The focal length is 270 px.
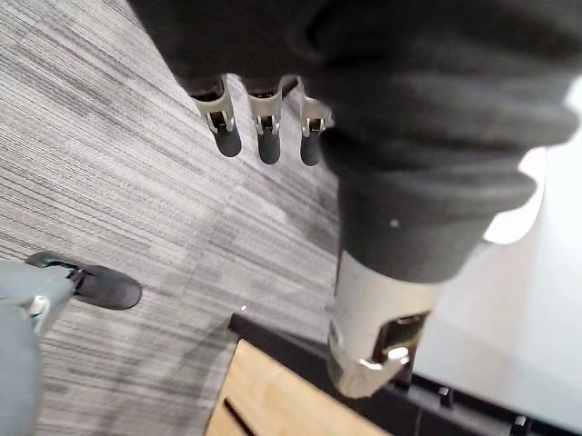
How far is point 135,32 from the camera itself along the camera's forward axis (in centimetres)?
64.5

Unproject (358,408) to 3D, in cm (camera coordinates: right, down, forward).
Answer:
(6.1, 18.5, 28.0)

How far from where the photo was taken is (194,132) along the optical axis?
694mm

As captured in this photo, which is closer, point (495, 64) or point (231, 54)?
point (495, 64)

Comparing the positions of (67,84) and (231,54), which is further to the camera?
(67,84)

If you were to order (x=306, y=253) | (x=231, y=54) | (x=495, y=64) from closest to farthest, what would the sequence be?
(x=495, y=64) < (x=231, y=54) < (x=306, y=253)

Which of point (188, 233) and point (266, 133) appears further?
point (188, 233)

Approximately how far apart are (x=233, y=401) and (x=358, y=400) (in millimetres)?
317

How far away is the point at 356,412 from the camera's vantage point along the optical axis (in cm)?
28.3

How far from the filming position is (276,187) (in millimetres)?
808

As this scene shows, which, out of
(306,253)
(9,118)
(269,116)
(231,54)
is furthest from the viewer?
(306,253)

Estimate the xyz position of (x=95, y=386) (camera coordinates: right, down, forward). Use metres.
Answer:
(-0.386, 0.305, 0.523)

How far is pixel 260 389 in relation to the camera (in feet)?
1.480

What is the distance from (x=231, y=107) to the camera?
141 mm

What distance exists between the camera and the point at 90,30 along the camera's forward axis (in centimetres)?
59.5

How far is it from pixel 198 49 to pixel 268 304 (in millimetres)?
713

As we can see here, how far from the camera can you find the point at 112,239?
0.570m

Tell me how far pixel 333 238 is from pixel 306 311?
248mm

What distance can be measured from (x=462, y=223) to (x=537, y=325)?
0.875m

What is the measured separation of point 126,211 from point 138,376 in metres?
0.341

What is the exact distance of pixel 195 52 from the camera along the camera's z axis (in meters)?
0.073

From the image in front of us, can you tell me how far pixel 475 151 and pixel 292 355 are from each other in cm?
40.5

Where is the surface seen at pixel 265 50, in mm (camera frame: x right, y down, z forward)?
(-8, -41, 65)
